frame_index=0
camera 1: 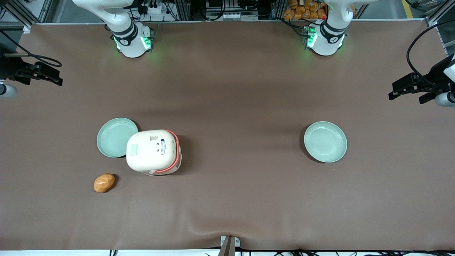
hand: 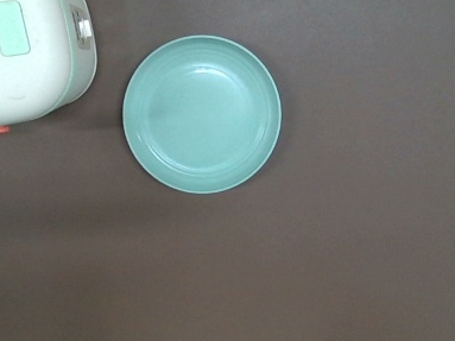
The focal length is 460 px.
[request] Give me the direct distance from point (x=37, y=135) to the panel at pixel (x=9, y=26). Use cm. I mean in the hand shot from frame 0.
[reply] They're about 23.2 cm apart.
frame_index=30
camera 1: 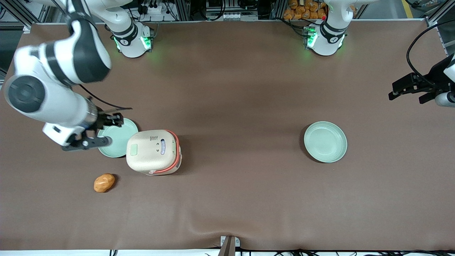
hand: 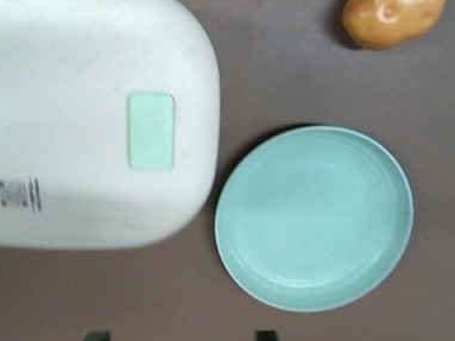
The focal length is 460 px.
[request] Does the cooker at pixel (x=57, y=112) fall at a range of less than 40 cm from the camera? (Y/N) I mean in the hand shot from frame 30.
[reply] Y
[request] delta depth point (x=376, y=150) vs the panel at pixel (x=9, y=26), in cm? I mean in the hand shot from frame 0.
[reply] My estimate is 23.1 cm.
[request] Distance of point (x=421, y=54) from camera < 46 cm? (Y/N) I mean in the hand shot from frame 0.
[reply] N
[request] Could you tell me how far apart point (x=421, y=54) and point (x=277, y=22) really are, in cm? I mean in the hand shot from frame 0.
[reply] ~18.8 cm
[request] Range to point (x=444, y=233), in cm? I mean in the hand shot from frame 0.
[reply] Looks like 65.0 cm.
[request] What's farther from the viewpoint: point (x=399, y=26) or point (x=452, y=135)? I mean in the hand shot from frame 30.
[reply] The more distant is point (x=452, y=135).
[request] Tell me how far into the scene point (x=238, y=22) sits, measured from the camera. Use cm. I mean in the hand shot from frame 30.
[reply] Depth: 42.3 cm.
